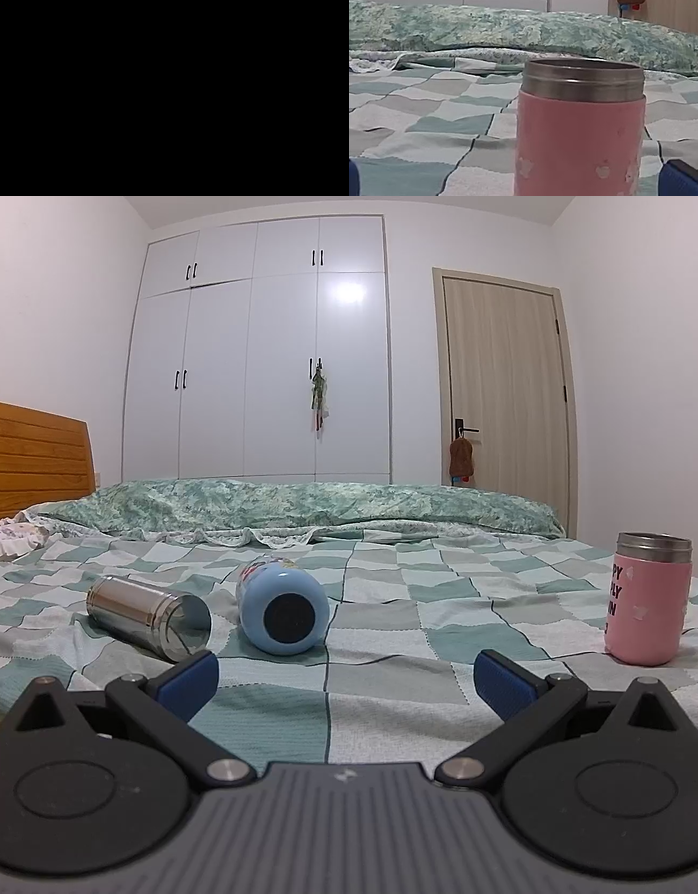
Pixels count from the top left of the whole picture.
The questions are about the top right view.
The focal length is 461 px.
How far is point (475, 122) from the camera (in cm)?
61.2
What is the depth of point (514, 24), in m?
1.201
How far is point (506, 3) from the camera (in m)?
2.390
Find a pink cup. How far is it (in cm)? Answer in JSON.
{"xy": [579, 152], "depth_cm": 26.1}
